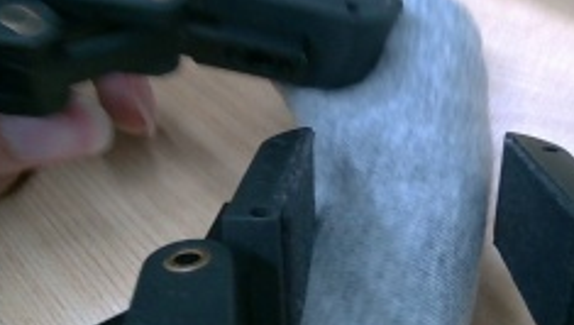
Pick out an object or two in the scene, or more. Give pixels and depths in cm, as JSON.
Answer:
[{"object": "small grey cloth", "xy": [401, 194], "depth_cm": 8.4}]

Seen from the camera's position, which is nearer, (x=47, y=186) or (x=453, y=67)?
(x=453, y=67)

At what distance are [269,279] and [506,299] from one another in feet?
0.21

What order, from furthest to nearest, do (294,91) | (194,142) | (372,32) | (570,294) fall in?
(194,142)
(294,91)
(372,32)
(570,294)

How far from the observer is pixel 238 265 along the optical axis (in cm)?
7.1

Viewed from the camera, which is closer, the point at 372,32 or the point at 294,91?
the point at 372,32

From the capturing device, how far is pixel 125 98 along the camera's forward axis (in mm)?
145

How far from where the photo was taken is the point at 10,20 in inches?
3.56

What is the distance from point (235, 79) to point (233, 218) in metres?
0.10

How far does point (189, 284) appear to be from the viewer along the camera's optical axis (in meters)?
0.06

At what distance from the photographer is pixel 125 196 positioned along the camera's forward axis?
0.527 ft

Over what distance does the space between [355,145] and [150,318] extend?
46 mm

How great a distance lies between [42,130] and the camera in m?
0.11

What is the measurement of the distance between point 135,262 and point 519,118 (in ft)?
0.35

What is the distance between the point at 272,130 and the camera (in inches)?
6.04

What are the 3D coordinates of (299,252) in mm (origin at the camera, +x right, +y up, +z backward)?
(2, -13, -79)

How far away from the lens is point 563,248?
6.8 cm

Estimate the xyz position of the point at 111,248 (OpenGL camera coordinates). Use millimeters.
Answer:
(-47, -23, -154)
